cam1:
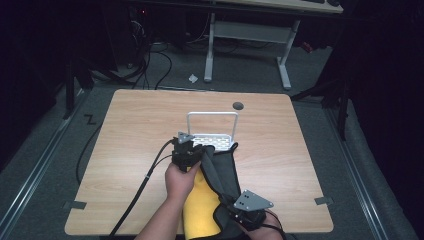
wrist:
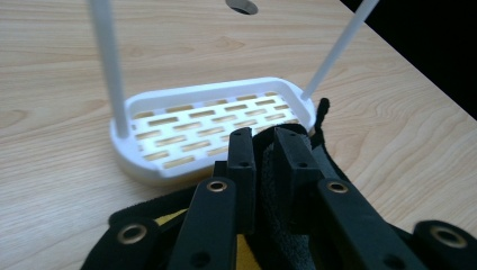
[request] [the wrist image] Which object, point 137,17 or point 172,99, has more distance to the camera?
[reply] point 137,17
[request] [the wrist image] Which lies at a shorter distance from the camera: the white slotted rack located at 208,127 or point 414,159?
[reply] the white slotted rack located at 208,127
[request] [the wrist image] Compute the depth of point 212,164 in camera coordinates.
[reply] roughly 17.2cm
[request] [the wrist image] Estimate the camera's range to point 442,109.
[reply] roughly 34.3cm
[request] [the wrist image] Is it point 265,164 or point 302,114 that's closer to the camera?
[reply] point 265,164
